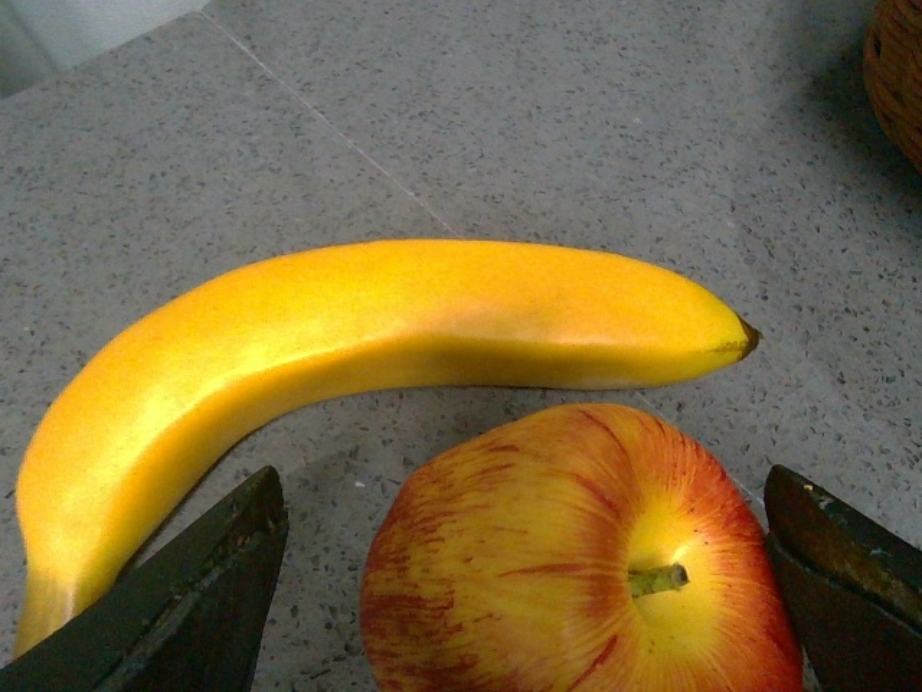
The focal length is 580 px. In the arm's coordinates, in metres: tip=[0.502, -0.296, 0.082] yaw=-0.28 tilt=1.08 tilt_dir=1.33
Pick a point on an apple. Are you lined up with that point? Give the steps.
Apple: pixel (575, 564)
Going straight down, the gripper lands at: (510, 475)
Error right in the image ≈ 0.007 m
Error up in the image ≈ -0.019 m
Image right, in the arm's axes = (cos(yaw), sin(yaw)) = (cos(-0.28), sin(-0.28)) = (0.961, -0.276)
Image up, in the arm's axes = (-sin(yaw), cos(yaw)) = (0.276, 0.961)
Move = error right × image right + error up × image up = 0.007 × (0.961, -0.276) + (-0.019) × (0.276, 0.961) = (0.001, -0.020) m
New position = tip + move = (0.502, -0.296) + (0.001, -0.020) = (0.503, -0.316) m
Distance to move = √(0.001² + (-0.020)²) = 0.02002 m
Lined up (within 0.02 m)? 0.02002 ≥ 0.02, so no
